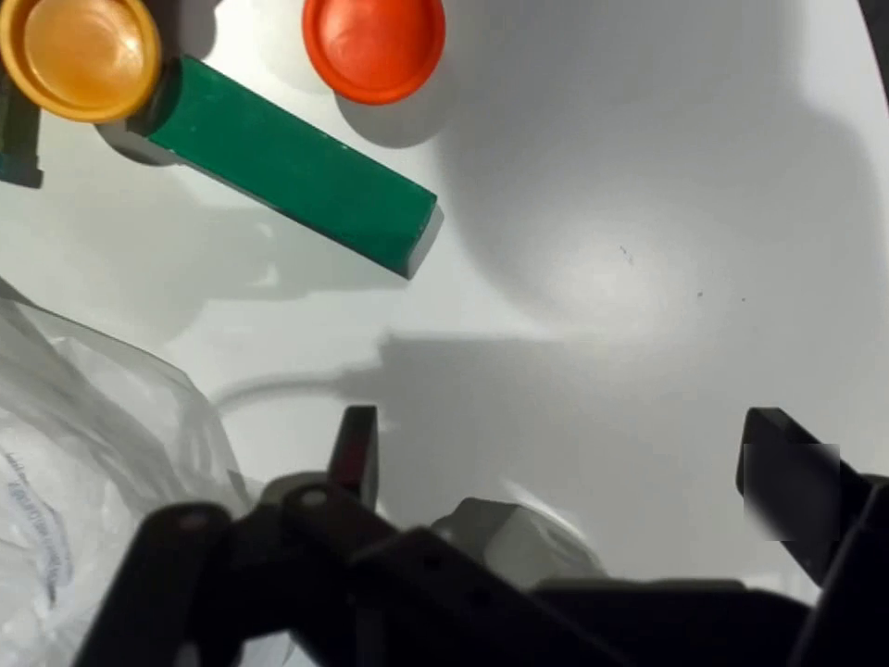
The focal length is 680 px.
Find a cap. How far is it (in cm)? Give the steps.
Pixel: (370, 38)
Opposite edges: (307, 52), (442, 52)
Apparent size = 442 − 307 = 135 px
Real size ≈ 4.8 cm
Distance from the camera = focal length × real size / apparent size = 680 × 4.8 / 135 = 24.2 cm
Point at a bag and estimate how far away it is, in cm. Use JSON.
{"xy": [33, 464], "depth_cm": 30.7}
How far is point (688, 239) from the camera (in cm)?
32.6
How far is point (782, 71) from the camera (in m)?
0.310
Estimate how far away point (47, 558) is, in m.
0.313
